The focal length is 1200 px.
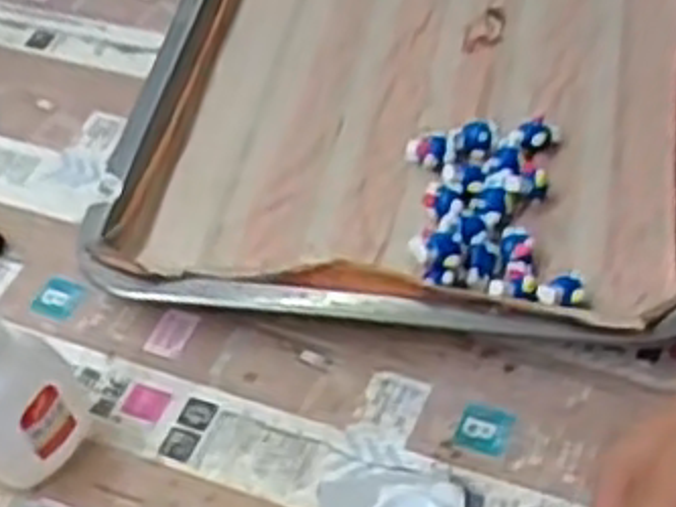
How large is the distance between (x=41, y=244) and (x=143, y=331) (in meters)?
0.072

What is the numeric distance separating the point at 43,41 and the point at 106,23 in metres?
0.033

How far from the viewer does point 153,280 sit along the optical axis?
47.5 centimetres

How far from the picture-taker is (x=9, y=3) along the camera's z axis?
0.617m

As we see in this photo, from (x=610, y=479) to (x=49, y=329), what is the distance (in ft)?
0.829

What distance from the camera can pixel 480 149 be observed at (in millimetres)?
511

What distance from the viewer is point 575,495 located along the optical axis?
1.374 ft

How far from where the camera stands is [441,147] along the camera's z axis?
0.514 metres

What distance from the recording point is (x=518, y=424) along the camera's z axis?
43.8 cm

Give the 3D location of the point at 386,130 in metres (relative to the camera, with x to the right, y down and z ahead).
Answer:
(0.022, -0.055, 0.533)

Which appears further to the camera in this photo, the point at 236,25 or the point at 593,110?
the point at 236,25

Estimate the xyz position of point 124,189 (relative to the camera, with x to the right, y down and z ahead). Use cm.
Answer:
(-9.1, -2.7, 51.3)

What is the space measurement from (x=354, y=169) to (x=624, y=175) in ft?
0.380

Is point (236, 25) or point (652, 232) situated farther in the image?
point (236, 25)

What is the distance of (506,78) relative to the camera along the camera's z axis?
0.551 m

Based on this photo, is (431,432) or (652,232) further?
(652,232)

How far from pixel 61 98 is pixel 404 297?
215 mm

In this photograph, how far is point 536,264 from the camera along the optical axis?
0.475 m

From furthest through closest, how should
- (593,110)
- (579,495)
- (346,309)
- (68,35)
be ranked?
1. (68,35)
2. (593,110)
3. (346,309)
4. (579,495)

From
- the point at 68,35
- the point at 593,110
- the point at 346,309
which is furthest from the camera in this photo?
the point at 68,35

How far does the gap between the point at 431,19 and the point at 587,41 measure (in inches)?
2.96

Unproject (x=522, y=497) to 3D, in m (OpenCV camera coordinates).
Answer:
(0.065, 0.086, 0.420)

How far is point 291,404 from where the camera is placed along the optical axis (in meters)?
0.459
